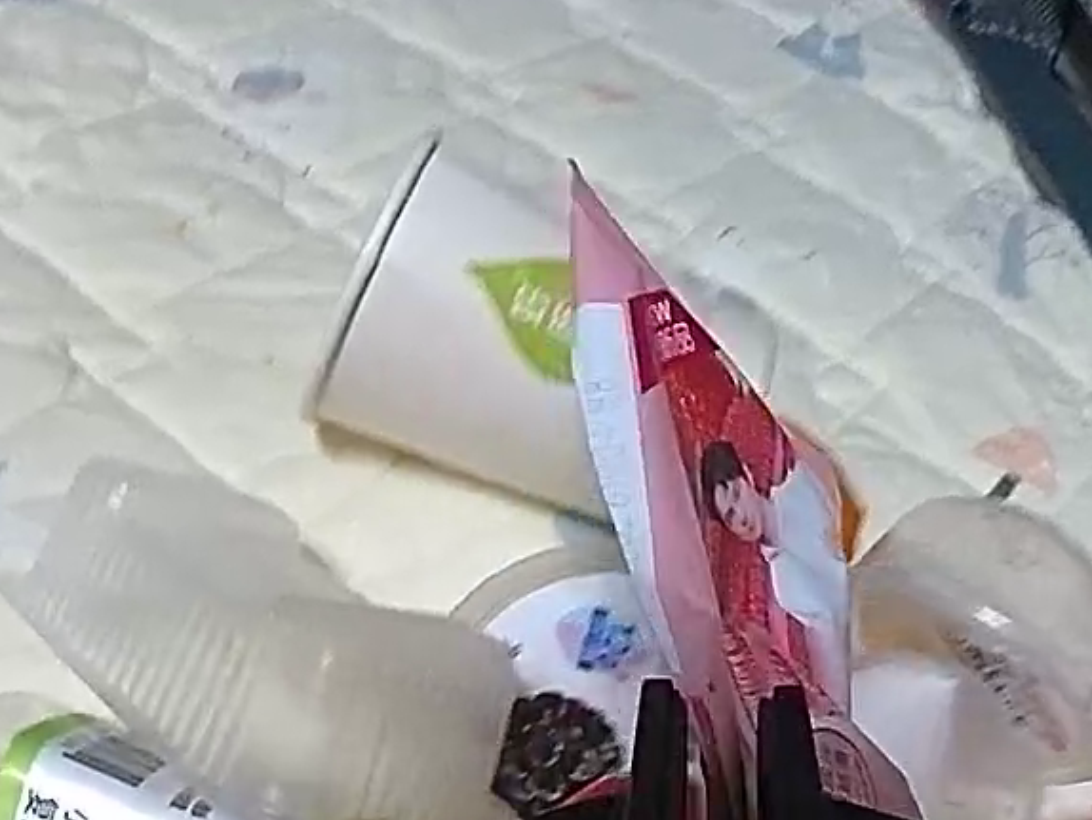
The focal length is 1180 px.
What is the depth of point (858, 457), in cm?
30.6
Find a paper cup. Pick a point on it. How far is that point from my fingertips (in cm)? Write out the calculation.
Where the fingertips would meet: at (705, 733), depth: about 13.1 cm
Paper cup: at (449, 345), depth: about 21.5 cm
Ahead = object depth - fingertip depth = 21.5 - 13.1 = 8.4 cm
Right of the fingertips: about -4.8 cm
Down from the fingertips: about -5.0 cm
Straight-line distance = sqrt(ahead^2 + right^2 + down^2) = sqrt(8.4^2 + (-4.8)^2 + (-5.0)^2) = 10.9 cm
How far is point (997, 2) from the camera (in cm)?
136.2
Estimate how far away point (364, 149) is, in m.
0.33
